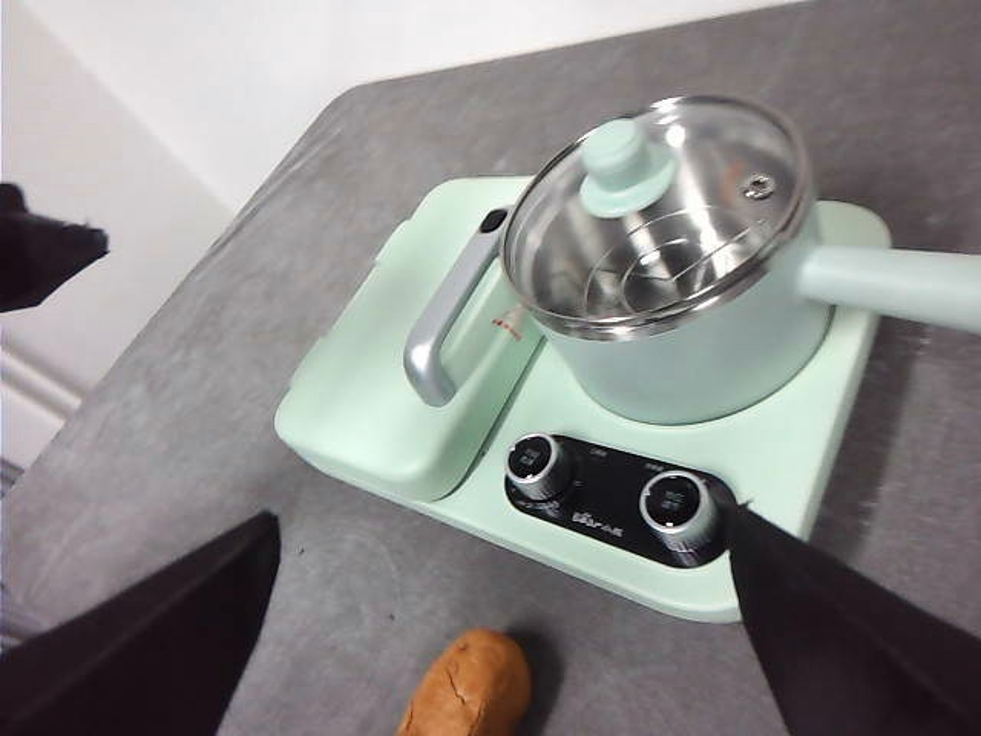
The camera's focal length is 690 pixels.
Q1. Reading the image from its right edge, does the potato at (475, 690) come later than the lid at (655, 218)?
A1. Yes.

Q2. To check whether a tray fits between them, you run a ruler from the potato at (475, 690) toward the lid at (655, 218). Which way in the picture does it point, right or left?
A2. Right.

